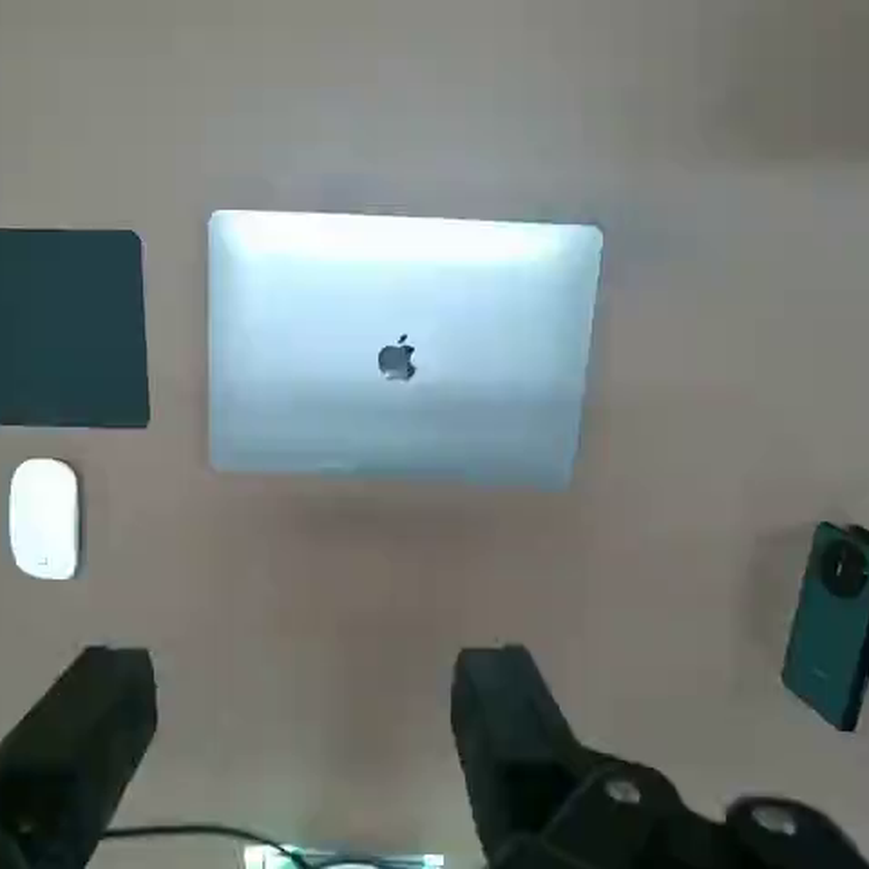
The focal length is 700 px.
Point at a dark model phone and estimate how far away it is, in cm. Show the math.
Position in the image: (839, 625)
Endpoints: (818, 712), (862, 527)
Span in pixels = sqrt((862 - 818)**2 + (712 - 527)**2) = 190 px
Physical span ~ 16.0 cm
Depth = focal length * physical span / span in pixels = 700 * 16.0 / 190 = 58.9 cm
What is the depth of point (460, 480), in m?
0.591
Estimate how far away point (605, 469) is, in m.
0.588
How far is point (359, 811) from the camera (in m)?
0.681
